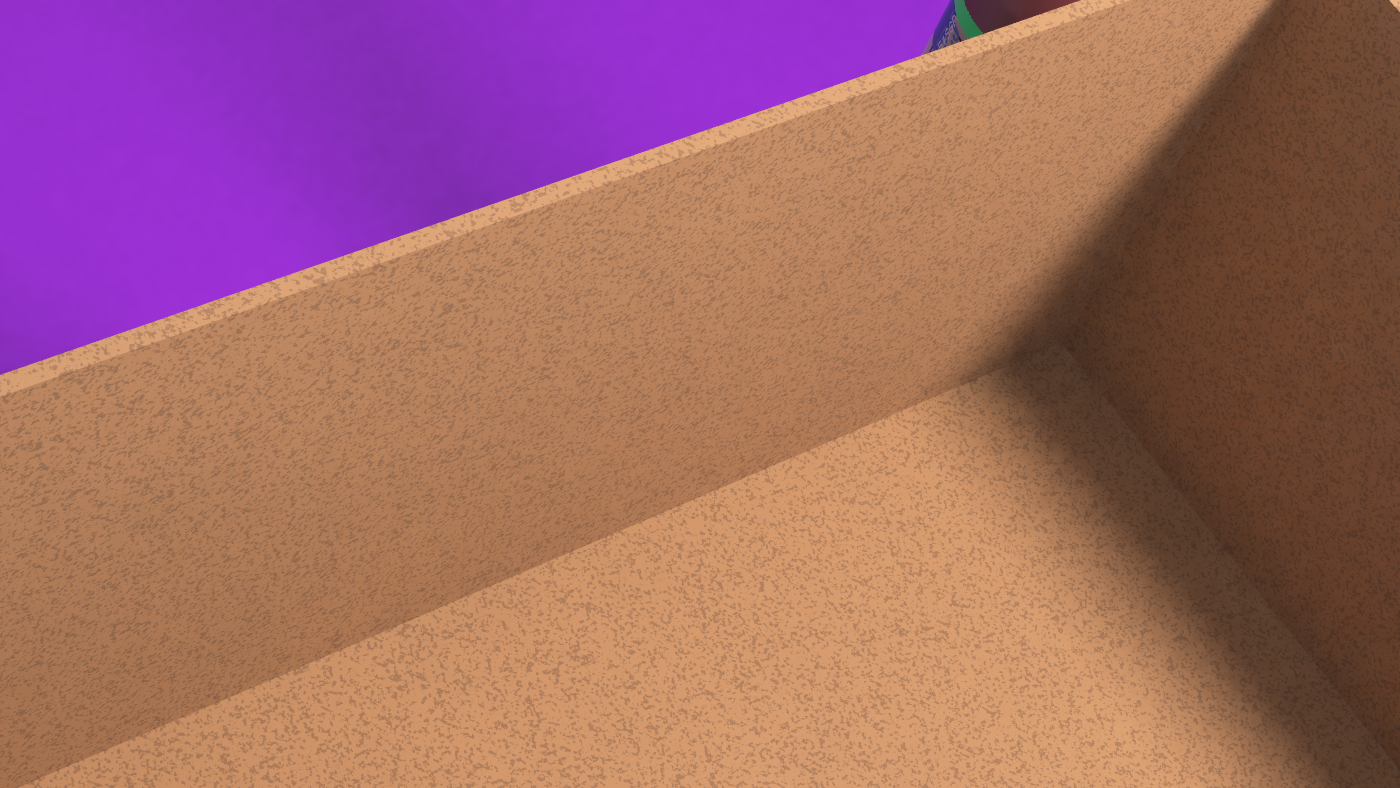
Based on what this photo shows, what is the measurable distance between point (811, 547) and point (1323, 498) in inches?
6.82

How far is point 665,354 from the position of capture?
0.944 meters

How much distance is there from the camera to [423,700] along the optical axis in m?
0.979

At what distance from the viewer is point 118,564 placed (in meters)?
0.842

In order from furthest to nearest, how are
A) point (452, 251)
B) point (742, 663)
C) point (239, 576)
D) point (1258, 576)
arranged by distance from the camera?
point (1258, 576) → point (742, 663) → point (239, 576) → point (452, 251)

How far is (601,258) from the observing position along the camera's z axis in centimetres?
86.5

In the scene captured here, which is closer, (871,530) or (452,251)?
(452,251)

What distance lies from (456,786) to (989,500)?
23.2 centimetres

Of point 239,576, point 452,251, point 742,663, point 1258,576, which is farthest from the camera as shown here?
point 1258,576

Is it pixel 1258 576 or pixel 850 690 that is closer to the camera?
pixel 850 690

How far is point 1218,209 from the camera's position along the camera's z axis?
106.0 cm

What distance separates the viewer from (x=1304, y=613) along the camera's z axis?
3.579 feet

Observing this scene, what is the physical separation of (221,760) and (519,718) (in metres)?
0.096

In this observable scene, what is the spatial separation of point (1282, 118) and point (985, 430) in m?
0.161

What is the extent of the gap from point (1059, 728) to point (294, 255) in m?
1.124

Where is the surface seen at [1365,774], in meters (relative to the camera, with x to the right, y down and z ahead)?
(0.225, 0.129, 1.072)

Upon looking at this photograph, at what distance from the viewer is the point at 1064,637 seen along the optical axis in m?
1.068

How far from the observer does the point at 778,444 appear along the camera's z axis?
41.77 inches

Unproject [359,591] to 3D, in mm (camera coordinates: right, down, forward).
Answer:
(-102, 59, 952)

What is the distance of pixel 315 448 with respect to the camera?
85.6 cm

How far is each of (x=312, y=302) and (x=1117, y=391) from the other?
423 mm

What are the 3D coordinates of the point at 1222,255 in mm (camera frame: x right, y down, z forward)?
(176, -47, 1066)

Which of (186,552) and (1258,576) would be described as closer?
(186,552)
